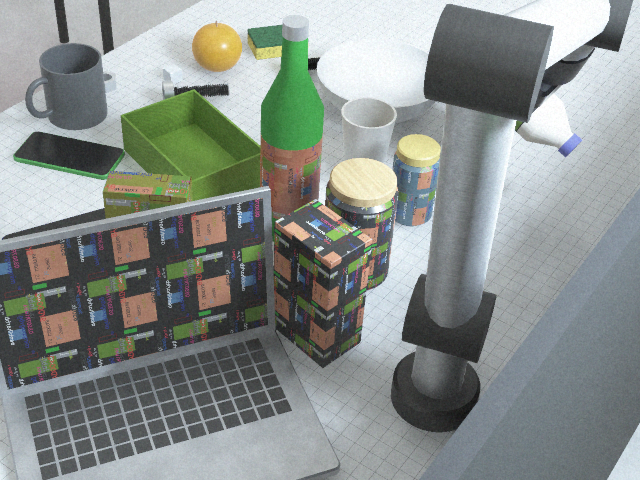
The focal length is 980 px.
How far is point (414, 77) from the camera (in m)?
1.541
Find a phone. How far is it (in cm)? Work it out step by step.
Pixel: (69, 155)
Edge pixels: (21, 145), (117, 165)
Size in pixels = √((117 − 21)² + (165 − 145)²) = 98 px
Real size ≈ 14.5 cm
Depth = focal length × real size ÷ size in pixels = 980 × 14.5 ÷ 98 = 145.0 cm
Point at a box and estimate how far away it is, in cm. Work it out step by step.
Pixel: (320, 281)
Edge pixels: (319, 365), (323, 205)
Size in pixels = √((323 − 319)² + (365 − 205)²) = 160 px
Real size ≈ 18.4 cm
Depth = focal length × real size ÷ size in pixels = 980 × 18.4 ÷ 160 = 112.7 cm
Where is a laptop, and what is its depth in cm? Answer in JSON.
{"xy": [153, 350], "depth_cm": 108.3}
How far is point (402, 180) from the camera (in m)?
1.253
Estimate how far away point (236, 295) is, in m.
1.087
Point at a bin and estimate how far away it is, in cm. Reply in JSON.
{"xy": [192, 145], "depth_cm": 141.0}
